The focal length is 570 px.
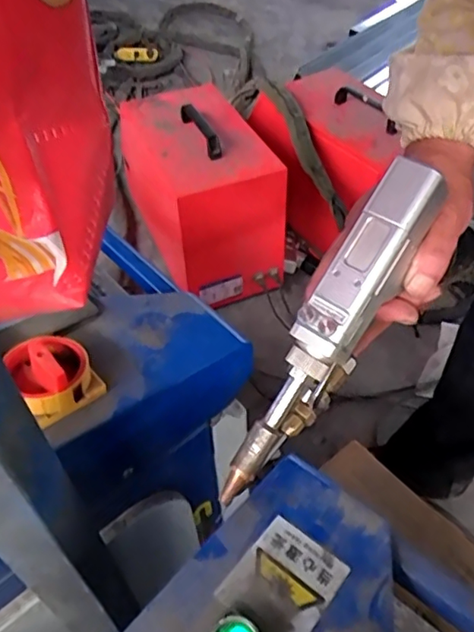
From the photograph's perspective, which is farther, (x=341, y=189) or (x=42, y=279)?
(x=341, y=189)

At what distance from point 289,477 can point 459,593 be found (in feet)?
0.412

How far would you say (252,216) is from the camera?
1.267m

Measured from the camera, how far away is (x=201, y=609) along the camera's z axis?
336 millimetres

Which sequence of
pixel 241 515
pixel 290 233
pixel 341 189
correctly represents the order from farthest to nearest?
pixel 290 233 → pixel 341 189 → pixel 241 515

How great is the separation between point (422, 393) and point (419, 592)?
926mm

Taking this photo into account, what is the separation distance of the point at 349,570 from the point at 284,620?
2.01 inches

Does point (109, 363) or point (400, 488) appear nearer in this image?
point (109, 363)

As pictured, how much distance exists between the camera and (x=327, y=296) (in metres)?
0.350

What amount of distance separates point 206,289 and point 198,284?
23 mm

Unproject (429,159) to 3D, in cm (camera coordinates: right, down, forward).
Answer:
(13.9, -11.3, 40.0)

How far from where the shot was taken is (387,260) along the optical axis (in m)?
0.343

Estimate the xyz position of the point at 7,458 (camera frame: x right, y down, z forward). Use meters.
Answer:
(-0.108, 0.067, 0.272)

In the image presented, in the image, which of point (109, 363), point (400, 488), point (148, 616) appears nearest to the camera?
point (148, 616)

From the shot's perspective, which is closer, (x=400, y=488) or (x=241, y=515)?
(x=241, y=515)

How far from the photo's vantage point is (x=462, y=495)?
41.70 inches

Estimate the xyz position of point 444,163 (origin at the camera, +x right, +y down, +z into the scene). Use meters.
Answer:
(0.148, -0.109, 0.396)

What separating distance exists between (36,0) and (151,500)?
1.426 ft

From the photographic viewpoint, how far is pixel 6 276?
0.743 feet

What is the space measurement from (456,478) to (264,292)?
0.602 metres

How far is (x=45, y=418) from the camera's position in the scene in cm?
41.1

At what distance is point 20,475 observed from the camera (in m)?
0.286

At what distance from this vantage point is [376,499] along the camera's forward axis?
77.6 centimetres
